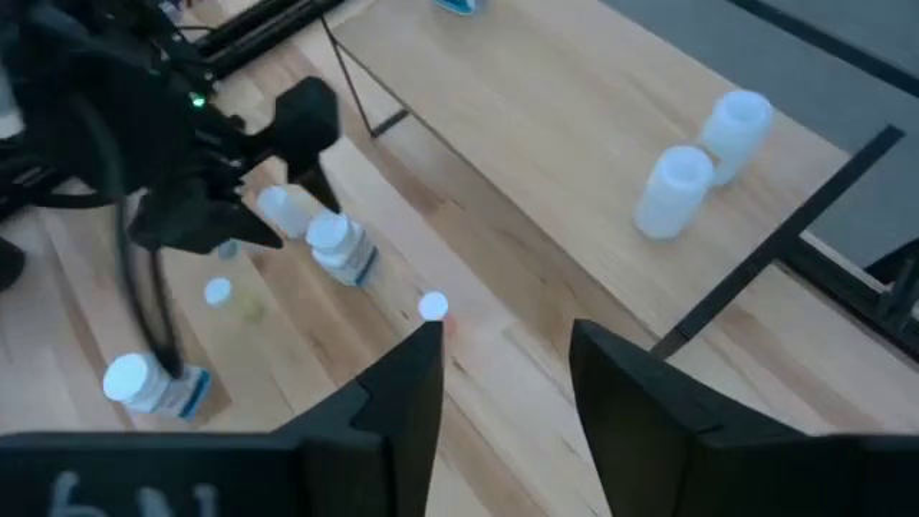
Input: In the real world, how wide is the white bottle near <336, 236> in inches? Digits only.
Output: 2.0
